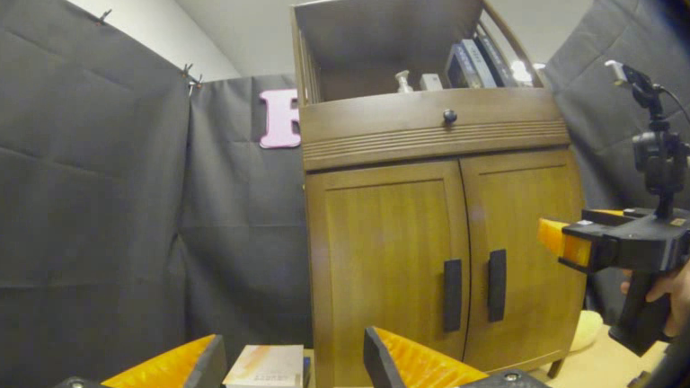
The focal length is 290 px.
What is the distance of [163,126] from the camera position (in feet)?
3.711

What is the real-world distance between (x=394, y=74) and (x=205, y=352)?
1124 millimetres

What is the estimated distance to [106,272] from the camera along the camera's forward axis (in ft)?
2.258

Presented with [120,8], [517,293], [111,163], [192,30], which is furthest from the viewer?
[192,30]

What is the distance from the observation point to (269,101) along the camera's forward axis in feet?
4.534

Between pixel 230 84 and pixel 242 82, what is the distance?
6.9cm

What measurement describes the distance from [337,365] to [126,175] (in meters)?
1.038

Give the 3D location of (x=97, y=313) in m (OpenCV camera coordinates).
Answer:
(-0.781, 0.462, 0.598)

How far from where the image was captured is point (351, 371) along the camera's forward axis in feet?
1.508

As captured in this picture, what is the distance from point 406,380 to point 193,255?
120.1 cm

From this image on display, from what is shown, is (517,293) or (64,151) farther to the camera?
(64,151)

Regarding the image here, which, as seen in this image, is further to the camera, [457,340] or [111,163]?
[111,163]

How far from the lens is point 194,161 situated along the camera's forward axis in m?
1.209

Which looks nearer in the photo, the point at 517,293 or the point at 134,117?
the point at 517,293

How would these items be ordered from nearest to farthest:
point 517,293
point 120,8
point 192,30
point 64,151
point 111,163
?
point 517,293, point 64,151, point 111,163, point 120,8, point 192,30

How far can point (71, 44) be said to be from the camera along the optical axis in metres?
0.600

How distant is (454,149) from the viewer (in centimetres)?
52.8

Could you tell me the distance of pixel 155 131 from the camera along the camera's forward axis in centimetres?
107.4

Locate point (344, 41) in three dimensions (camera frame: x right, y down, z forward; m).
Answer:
(0.024, -0.624, 0.912)

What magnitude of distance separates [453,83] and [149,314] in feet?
4.660

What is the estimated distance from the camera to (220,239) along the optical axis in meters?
1.125

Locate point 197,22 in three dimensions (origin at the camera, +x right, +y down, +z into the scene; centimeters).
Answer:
(-127.4, -184.0, 196.4)

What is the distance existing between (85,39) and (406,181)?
140.7 cm
